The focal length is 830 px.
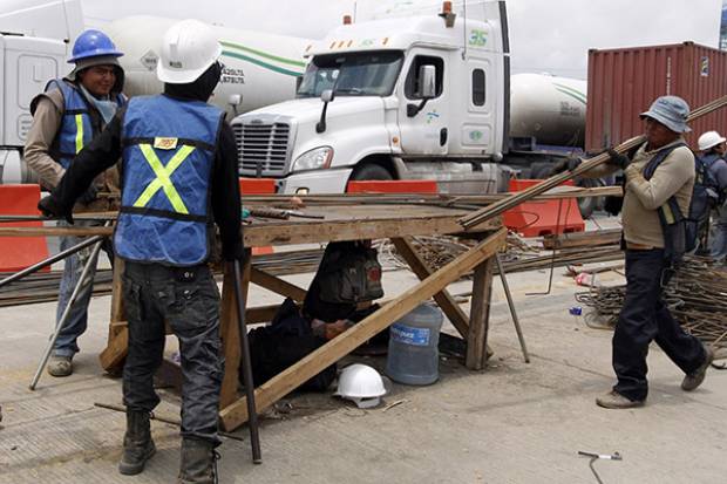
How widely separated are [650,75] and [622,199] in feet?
37.0

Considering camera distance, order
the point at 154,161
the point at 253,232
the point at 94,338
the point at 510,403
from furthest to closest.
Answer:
1. the point at 94,338
2. the point at 510,403
3. the point at 253,232
4. the point at 154,161

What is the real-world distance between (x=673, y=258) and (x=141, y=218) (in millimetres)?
3243

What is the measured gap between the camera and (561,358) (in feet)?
20.8

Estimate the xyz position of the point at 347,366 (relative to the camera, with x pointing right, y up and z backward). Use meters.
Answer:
(-0.11, -0.85, -5.66)

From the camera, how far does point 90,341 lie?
6.27 metres

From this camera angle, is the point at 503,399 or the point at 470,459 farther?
the point at 503,399

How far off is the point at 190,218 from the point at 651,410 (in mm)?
3171

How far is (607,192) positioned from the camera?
668 cm

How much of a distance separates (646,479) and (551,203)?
10.4 meters

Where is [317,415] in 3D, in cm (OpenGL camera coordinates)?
(-27, -101, -482)

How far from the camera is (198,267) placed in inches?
146

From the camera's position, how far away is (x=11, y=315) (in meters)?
6.98

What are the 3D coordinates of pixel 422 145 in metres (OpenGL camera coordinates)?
(0.97, 1.57, -13.56)

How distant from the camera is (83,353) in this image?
5.94 meters

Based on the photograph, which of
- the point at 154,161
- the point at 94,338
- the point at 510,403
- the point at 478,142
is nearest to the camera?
the point at 154,161

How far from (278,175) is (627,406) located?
798cm

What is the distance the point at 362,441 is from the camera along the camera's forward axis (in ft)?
14.6

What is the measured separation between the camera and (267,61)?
1720cm

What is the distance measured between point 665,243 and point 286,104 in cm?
901

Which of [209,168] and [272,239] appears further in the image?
[272,239]

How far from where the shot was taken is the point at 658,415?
5.05m

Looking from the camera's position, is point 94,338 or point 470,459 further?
point 94,338
